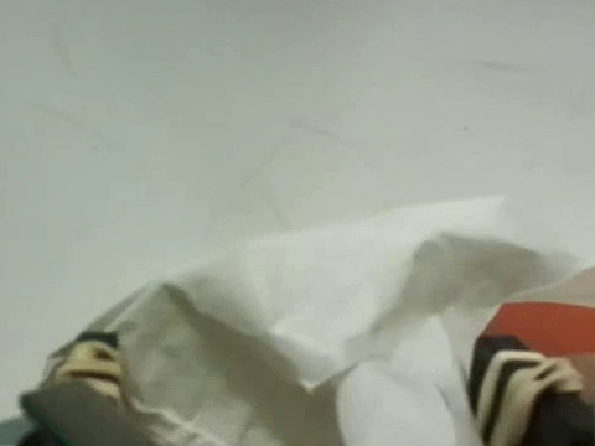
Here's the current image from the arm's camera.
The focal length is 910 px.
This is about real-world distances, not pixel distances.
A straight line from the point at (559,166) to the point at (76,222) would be 15.0 cm long.
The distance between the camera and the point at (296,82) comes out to 28.1 cm.
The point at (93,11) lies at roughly 27.1 cm from the camera.
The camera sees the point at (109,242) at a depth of 29.4 cm.
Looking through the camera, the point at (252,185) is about 29.0 cm away.
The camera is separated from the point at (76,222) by 29.2 cm.
